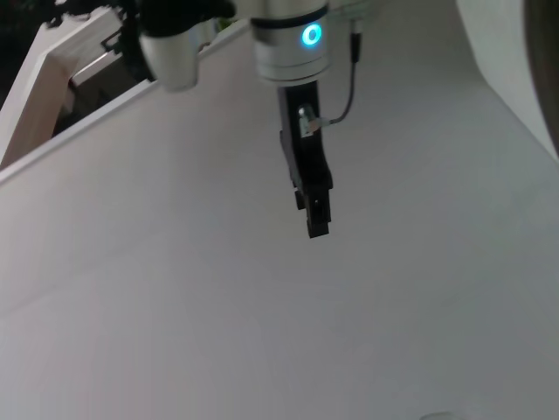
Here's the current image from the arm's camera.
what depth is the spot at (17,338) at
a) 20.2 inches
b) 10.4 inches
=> a
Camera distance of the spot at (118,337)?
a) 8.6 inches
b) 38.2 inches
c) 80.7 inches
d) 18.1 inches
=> d
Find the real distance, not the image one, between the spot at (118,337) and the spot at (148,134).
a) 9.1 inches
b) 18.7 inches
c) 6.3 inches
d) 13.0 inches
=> a
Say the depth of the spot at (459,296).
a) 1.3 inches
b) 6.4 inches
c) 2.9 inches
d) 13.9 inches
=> d
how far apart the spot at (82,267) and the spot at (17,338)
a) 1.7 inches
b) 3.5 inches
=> b
